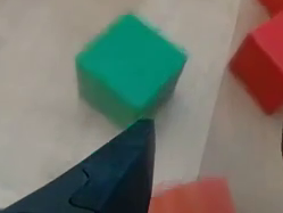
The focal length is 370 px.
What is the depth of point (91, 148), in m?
0.143
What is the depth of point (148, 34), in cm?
13.5
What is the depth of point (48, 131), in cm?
14.2
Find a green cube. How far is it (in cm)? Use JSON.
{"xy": [130, 65], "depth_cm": 12.9}
